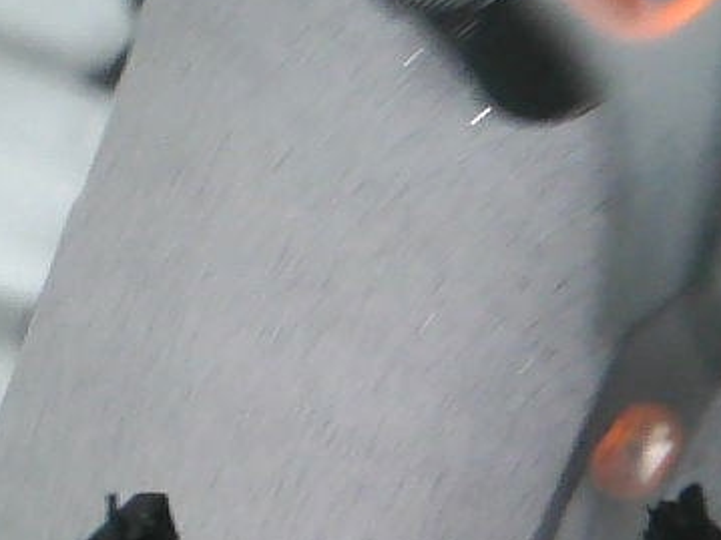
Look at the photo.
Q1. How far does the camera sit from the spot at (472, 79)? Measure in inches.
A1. 16.8

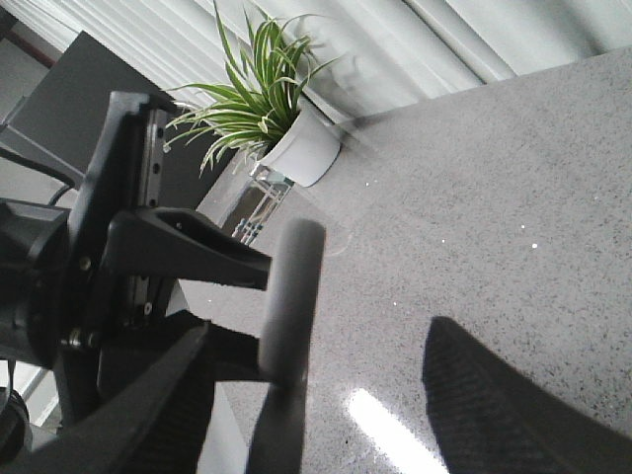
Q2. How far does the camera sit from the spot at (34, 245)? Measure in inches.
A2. 7.4

